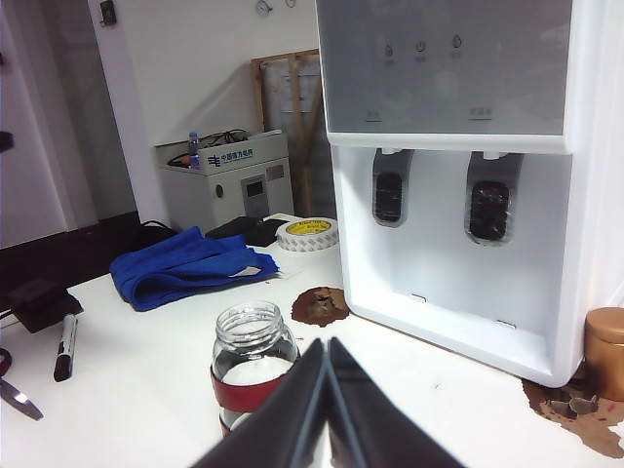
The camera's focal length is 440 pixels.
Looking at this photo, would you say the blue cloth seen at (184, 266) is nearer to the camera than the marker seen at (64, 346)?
no
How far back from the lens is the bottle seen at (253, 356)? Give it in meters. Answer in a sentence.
The distance from the camera to the bottle seen at (253, 356) is 0.282 m.
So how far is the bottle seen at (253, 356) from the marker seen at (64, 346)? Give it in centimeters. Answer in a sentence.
distance from the bottle seen at (253, 356) to the marker seen at (64, 346) is roughly 33.7 cm
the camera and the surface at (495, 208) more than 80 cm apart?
no
